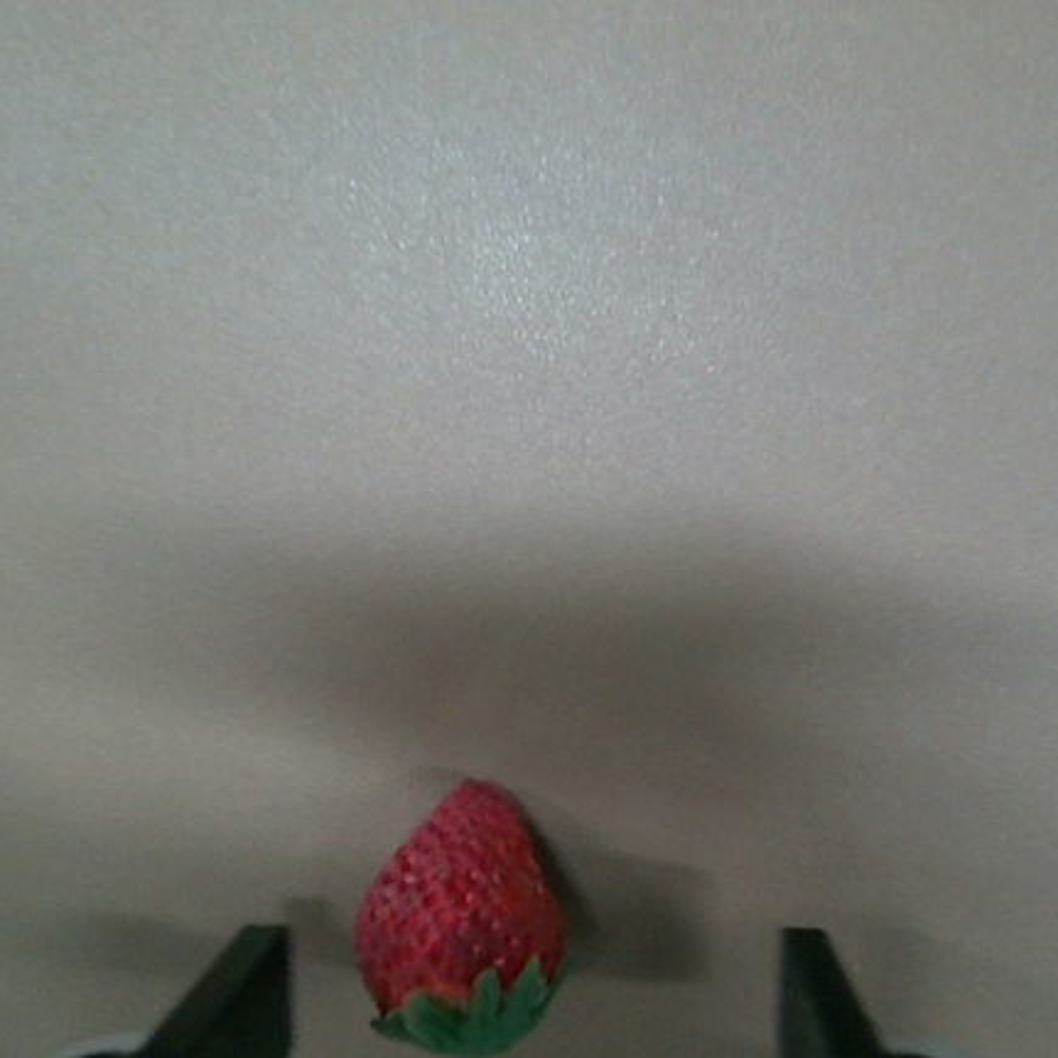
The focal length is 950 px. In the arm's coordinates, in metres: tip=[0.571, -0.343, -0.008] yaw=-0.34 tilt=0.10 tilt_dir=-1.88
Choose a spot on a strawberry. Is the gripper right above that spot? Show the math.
Strawberry: at (460, 921)
Going straight down, the gripper lands at: (534, 959)
Gap right in the image ≈ -0.009 m
Gap up in the image ≈ 0.022 m
Image right, in the arm's axes = (cos(yaw), sin(yaw)) = (cos(-0.34), sin(-0.34)) = (0.943, -0.333)
Image up, in the arm's axes = (-sin(yaw), cos(yaw)) = (0.333, 0.943)
Move = gap right × image right + gap up × image up = -0.009 × (0.943, -0.333) + 0.022 × (0.333, 0.943) = (-0.001, 0.024) m
Goal = tip + move = (0.571, -0.343) + (-0.001, 0.024) = (0.570, -0.319) m
Distance to move = √((-0.001)² + 0.024²) = 0.024 m
Lined up (within 0.02 m)? 0.024 ≥ 0.02, so no
